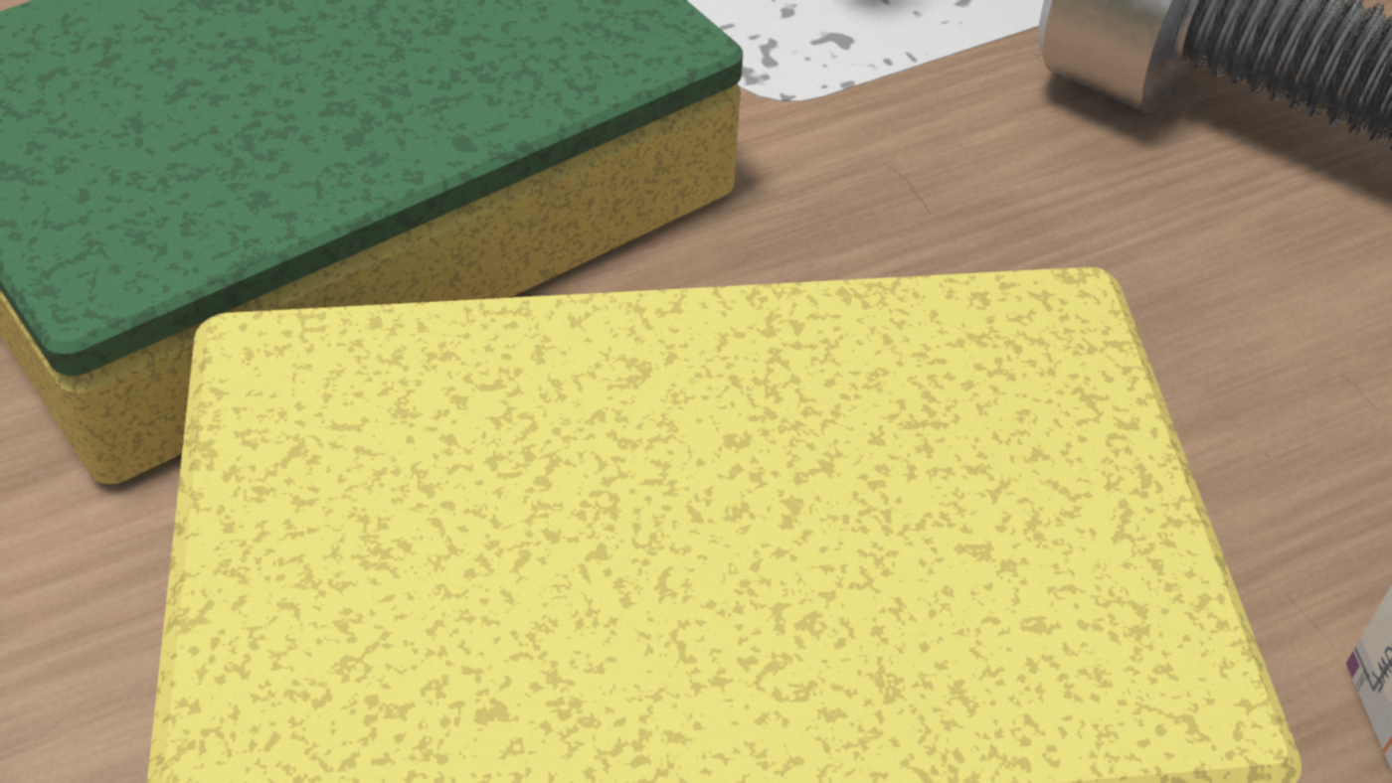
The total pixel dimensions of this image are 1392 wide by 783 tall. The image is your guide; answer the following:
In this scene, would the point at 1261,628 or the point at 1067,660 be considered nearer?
the point at 1067,660

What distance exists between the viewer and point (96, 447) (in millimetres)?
220

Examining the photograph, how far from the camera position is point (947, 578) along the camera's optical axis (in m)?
0.185

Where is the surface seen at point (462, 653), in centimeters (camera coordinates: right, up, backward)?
(-2.4, -2.7, -17.7)

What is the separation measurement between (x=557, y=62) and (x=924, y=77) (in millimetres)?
74

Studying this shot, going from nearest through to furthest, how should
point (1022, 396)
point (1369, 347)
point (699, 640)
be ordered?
point (699, 640) < point (1022, 396) < point (1369, 347)

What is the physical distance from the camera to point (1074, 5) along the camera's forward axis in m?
0.267

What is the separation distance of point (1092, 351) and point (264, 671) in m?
0.102

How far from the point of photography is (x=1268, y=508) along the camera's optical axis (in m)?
0.232

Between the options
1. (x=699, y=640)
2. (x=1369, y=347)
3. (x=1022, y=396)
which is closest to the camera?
(x=699, y=640)

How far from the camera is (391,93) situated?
0.783ft

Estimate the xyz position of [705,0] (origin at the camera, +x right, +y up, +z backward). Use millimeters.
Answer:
(2, 68, -302)

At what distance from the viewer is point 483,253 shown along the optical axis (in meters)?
0.240

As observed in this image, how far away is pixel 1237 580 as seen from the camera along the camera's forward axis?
224 millimetres

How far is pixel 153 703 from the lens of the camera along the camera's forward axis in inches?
8.12

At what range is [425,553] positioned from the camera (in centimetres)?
18.5

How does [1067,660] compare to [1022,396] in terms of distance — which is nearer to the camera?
[1067,660]

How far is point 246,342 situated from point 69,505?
0.041 m

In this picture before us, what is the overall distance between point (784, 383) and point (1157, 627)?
5.0 centimetres

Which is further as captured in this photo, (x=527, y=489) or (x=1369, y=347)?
(x=1369, y=347)

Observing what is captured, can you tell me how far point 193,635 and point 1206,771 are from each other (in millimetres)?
103

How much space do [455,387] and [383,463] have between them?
0.044 ft

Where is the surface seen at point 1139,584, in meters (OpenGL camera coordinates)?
(0.048, -0.021, -0.186)
